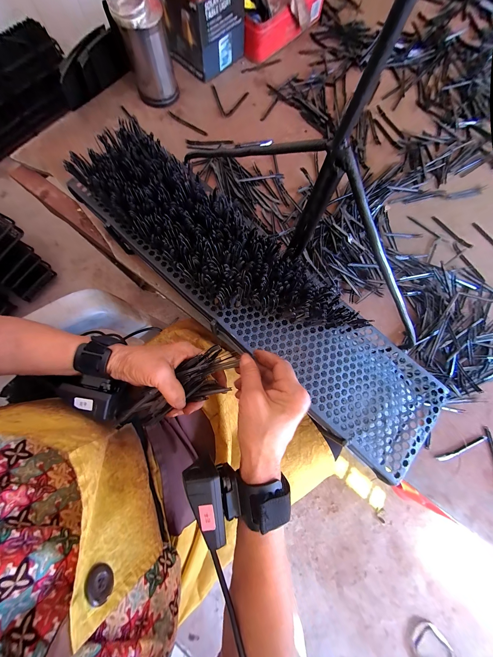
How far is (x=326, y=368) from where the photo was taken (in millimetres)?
285

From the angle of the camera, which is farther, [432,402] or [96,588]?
[432,402]

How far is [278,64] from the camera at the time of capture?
50.8 cm

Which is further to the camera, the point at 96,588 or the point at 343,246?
the point at 343,246

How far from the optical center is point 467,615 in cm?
76.0

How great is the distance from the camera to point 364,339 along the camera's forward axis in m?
0.298

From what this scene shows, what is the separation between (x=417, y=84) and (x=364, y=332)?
2.069ft

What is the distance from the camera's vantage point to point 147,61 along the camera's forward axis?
41.1 centimetres

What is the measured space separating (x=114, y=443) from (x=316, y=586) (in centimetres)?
98.9

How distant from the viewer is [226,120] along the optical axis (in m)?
0.464

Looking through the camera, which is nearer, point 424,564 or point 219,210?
point 219,210

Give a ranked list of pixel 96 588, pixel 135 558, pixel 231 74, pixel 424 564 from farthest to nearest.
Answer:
1. pixel 424 564
2. pixel 231 74
3. pixel 135 558
4. pixel 96 588

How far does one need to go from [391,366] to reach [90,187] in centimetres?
48.8

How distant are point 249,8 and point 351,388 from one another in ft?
2.527

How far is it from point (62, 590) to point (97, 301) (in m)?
0.285

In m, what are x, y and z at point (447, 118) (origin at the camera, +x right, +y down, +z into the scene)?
(0.448, -0.468, 0.481)

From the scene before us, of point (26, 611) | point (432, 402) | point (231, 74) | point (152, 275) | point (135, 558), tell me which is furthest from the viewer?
point (231, 74)

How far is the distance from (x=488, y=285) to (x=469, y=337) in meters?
0.122

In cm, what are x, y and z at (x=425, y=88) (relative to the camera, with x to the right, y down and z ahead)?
(40.7, -54.5, 48.9)

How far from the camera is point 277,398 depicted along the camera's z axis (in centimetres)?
19.7

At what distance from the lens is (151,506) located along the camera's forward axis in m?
0.240

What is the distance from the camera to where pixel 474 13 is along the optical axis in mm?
536

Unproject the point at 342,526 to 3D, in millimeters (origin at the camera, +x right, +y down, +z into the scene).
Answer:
(355, 733, 798)
